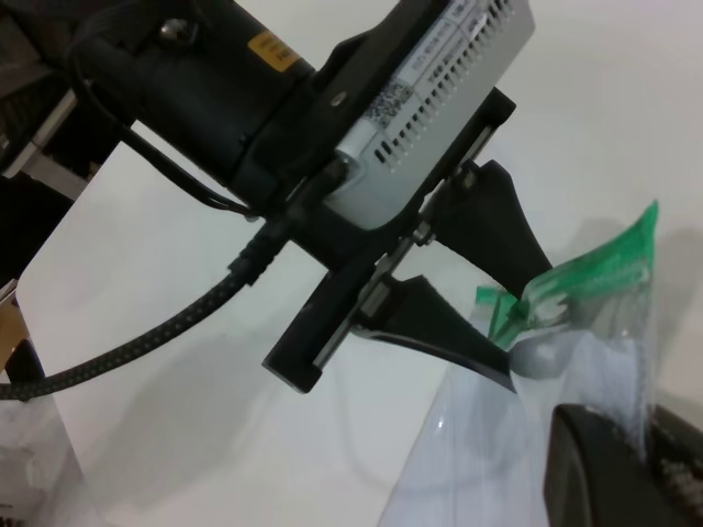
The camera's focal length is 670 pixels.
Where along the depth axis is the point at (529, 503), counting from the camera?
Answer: ~323mm.
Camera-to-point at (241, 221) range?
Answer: ~585mm.
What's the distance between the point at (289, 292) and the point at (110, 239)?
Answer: ~296mm.
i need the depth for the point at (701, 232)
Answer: ~339mm.
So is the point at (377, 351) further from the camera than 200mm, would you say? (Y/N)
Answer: Y.
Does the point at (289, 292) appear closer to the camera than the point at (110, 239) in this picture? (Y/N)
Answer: Y.
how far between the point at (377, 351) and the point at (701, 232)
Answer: ~198mm.
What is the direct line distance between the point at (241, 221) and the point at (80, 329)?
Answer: ~222mm.
